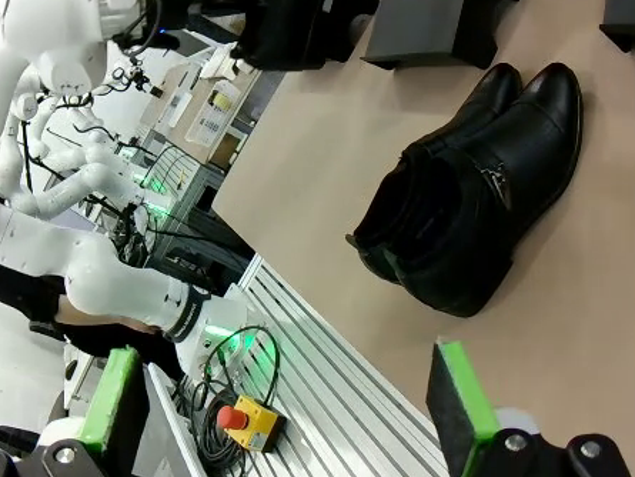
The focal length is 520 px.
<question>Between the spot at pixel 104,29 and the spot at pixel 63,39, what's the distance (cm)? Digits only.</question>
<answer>5.1</answer>
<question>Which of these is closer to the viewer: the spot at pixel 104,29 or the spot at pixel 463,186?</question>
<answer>spot at pixel 463,186</answer>
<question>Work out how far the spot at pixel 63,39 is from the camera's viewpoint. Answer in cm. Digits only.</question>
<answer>52.2</answer>
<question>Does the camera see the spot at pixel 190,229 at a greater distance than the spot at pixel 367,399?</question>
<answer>yes</answer>
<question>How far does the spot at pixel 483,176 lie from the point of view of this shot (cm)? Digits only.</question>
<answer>42.4</answer>
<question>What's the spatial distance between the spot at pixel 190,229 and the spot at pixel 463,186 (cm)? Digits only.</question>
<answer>189.5</answer>
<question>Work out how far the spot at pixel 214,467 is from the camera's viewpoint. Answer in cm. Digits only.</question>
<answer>93.4</answer>
